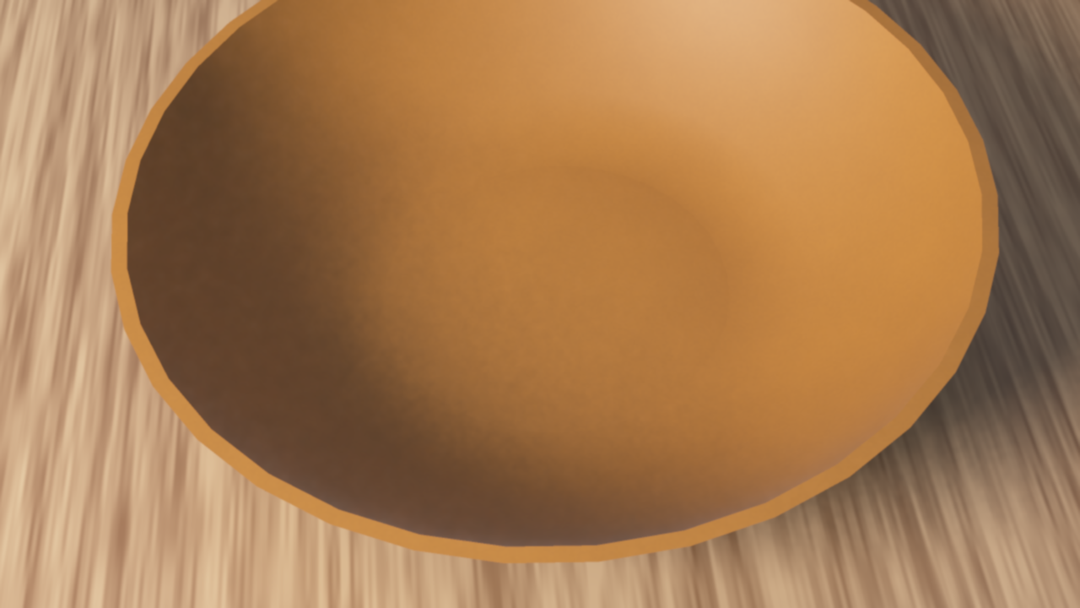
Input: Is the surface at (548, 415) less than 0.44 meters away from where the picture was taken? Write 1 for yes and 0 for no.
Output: 1
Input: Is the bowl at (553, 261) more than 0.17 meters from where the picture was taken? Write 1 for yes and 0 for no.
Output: 1
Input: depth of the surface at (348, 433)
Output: About 0.286 meters
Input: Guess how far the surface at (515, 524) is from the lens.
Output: About 0.264 meters
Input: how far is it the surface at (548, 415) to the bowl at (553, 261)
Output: About 0.041 meters
